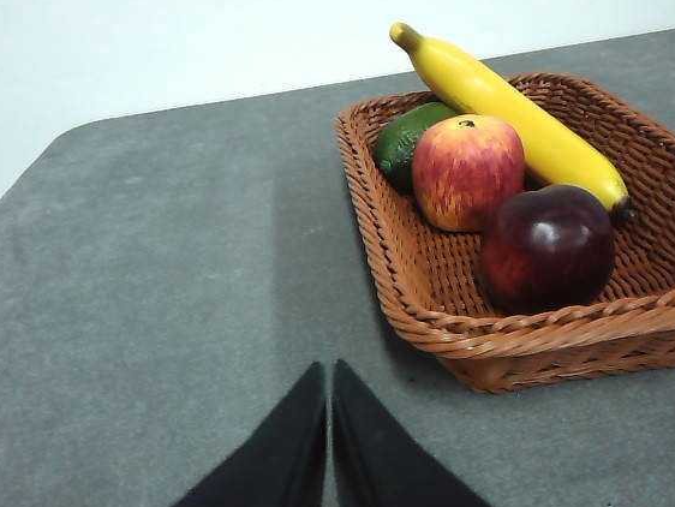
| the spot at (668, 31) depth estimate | 709 mm |
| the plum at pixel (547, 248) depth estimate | 252 mm |
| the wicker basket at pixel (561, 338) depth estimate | 209 mm |
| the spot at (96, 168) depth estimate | 562 mm |
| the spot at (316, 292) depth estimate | 343 mm |
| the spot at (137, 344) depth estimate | 322 mm |
